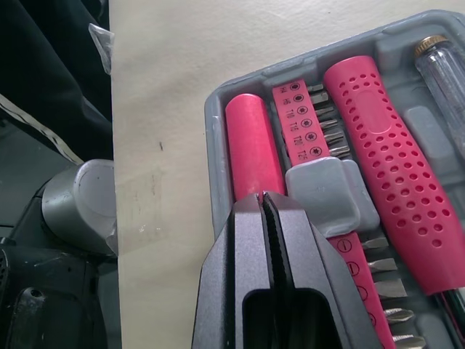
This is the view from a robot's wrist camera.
[request] Tell me how wide the smooth pink handle at (256, 167) is.
[reply] 2.0 cm.
[request] Give me the depth of the smooth pink handle at (256, 167).
A: 32.6 cm
B: 11.6 cm
C: 19.5 cm
[reply] B
[request] how far between the smooth pink handle at (256, 167) and the dotted pink handle at (418, 217)
A: 8.6 cm
B: 2.8 cm
C: 6.0 cm
D: 4.1 cm
[reply] C
[request] What's the camera depth reading for the dotted pink handle at (418, 217)?
A: 19.7 cm
B: 9.6 cm
[reply] B
